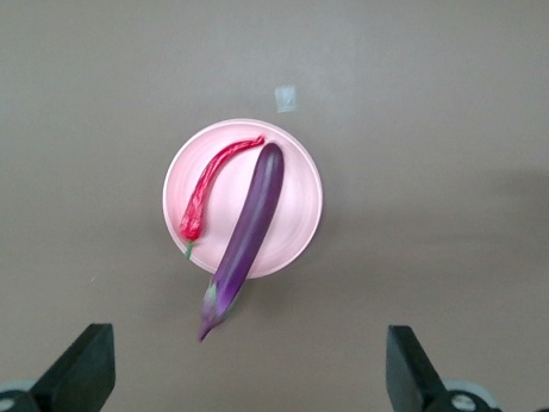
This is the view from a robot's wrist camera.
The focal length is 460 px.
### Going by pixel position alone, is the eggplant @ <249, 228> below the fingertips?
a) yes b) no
b

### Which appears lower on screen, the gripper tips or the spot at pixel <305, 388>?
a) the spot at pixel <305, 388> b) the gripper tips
a

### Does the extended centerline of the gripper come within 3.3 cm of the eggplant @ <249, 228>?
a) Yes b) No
b

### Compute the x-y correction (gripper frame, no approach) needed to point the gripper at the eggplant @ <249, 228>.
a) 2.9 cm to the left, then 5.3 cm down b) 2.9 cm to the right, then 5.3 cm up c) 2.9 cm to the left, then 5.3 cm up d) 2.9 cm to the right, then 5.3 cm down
a

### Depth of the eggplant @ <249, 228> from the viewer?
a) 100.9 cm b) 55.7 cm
b

